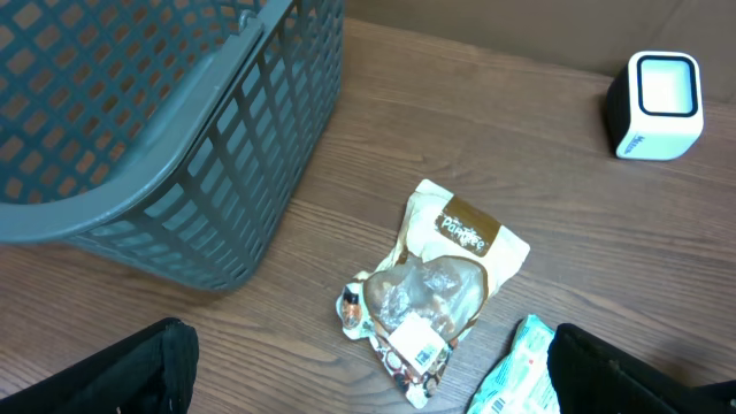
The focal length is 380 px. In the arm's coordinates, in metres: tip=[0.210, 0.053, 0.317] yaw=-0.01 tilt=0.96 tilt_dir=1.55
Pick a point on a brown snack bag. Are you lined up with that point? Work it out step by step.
Brown snack bag: pixel (409, 305)
Where the gripper would land if it went straight down: (364, 396)
Gap right in the image ≈ 0.046 m
Gap up in the image ≈ 0.084 m
Image right, in the arm's axes = (cos(yaw), sin(yaw)) = (cos(-0.01), sin(-0.01)) = (1.000, -0.010)
Image up, in the arm's axes = (-sin(yaw), cos(yaw)) = (0.010, 1.000)
Move = gap right × image right + gap up × image up = 0.046 × (1.000, -0.010) + 0.084 × (0.010, 1.000) = (0.047, 0.084) m
Goal = tip + move = (0.210, 0.053) + (0.047, 0.084) = (0.257, 0.137) m
Distance to move = √(0.047² + 0.084²) = 0.096 m
Lined up (within 0.02 m)? 0.096 ≥ 0.02, so no
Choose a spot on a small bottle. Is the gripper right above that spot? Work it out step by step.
Small bottle: pixel (351, 304)
Where the gripper would land if it went straight down: (364, 396)
Gap right in the image ≈ -0.015 m
Gap up in the image ≈ 0.086 m
Image right, in the arm's axes = (cos(yaw), sin(yaw)) = (cos(-0.01), sin(-0.01)) = (1.000, -0.010)
Image up, in the arm's axes = (-sin(yaw), cos(yaw)) = (0.010, 1.000)
Move = gap right × image right + gap up × image up = -0.015 × (1.000, -0.010) + 0.086 × (0.010, 1.000) = (-0.014, 0.086) m
Goal = tip + move = (0.210, 0.053) + (-0.014, 0.086) = (0.196, 0.139) m
Distance to move = √((-0.014)² + 0.086²) = 0.087 m
Lined up (within 0.02 m)? 0.087 ≥ 0.02, so no
